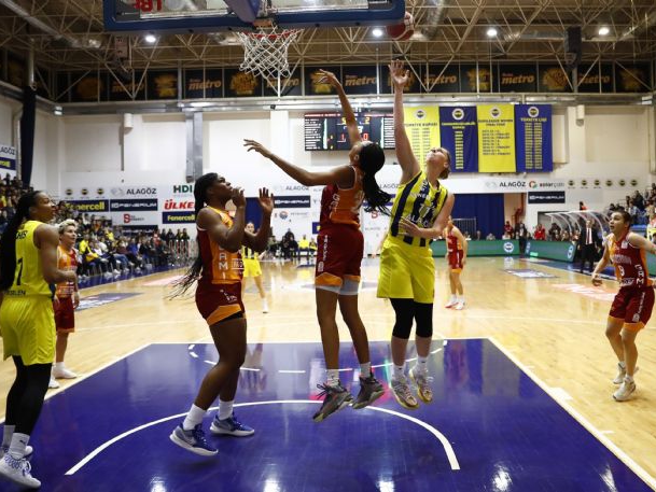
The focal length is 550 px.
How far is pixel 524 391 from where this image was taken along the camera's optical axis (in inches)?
199

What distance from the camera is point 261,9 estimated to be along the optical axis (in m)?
5.87

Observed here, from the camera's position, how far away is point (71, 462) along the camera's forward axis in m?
3.69

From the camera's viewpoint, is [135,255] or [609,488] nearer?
[609,488]

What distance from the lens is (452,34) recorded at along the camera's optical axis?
25.8 metres

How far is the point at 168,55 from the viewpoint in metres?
27.3

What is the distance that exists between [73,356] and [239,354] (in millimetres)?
4243

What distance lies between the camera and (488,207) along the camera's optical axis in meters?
28.0

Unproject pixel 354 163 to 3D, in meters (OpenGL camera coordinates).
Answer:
(0.20, 0.61, -4.08)

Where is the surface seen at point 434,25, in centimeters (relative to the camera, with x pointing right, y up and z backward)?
(424, 876, -2192)

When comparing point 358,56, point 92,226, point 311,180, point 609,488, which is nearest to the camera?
point 609,488

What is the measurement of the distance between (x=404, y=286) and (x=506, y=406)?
1.56 metres

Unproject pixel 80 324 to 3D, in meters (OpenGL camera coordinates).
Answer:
(-4.22, -1.34, -9.53)

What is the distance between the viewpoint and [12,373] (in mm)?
6266

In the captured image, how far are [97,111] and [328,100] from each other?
11.6m

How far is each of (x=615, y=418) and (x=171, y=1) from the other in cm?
588

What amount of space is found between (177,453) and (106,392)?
6.14ft

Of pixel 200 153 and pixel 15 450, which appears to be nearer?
pixel 15 450

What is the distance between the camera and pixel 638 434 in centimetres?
397

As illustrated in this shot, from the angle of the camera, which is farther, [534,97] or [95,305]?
[534,97]

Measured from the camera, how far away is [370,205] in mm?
4272

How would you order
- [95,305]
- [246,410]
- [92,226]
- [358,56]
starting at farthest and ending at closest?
1. [358,56]
2. [92,226]
3. [95,305]
4. [246,410]

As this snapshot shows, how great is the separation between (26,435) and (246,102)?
25.5 meters
